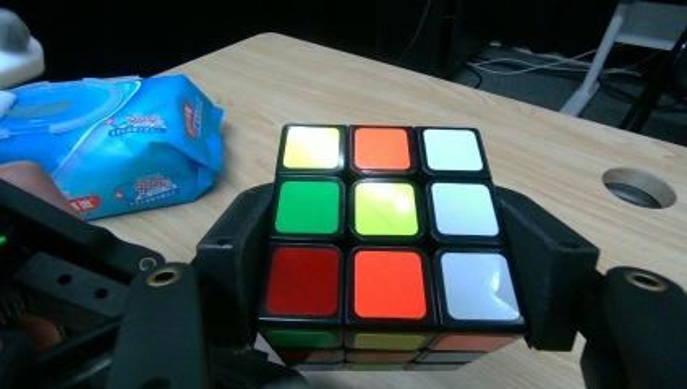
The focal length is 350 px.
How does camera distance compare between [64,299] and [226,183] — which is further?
[226,183]

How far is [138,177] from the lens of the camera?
0.860 feet

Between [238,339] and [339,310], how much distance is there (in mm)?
22

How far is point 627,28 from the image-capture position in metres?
1.380

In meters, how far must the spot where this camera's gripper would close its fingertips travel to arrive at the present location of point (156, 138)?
0.208

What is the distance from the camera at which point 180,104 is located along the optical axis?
0.960ft

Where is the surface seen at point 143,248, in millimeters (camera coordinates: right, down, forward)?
(-62, 17, 109)

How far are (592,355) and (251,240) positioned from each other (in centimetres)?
6.9

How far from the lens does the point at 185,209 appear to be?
288 mm

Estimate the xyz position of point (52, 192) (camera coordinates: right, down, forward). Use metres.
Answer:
(-0.102, -0.001, 0.123)

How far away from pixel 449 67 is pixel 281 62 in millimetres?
1238

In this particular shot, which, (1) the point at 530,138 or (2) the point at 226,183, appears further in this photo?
(1) the point at 530,138

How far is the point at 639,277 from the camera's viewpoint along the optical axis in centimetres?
6.4

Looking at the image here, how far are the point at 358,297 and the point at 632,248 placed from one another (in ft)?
0.839

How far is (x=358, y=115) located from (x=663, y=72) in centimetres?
83.8

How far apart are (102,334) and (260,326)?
0.092ft

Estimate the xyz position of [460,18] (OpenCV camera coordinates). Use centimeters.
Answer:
(47.7, -70.9, 141.4)

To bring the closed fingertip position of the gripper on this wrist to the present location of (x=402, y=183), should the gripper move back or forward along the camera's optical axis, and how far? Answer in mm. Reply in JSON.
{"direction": "back", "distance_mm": 18}

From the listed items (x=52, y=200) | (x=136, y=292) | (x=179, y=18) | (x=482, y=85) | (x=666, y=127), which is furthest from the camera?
(x=482, y=85)

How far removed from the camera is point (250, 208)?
0.083 meters

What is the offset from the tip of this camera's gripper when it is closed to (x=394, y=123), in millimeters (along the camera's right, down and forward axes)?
(45, -80, 256)

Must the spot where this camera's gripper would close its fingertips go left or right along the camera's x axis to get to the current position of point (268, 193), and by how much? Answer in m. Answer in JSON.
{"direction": "left", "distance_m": 0.028}

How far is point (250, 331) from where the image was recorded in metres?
0.075

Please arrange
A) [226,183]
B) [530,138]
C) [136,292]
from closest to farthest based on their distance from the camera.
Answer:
[136,292], [226,183], [530,138]

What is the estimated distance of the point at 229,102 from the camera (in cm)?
42.0

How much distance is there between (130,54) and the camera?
2.810 ft

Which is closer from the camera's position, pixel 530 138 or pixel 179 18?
pixel 530 138
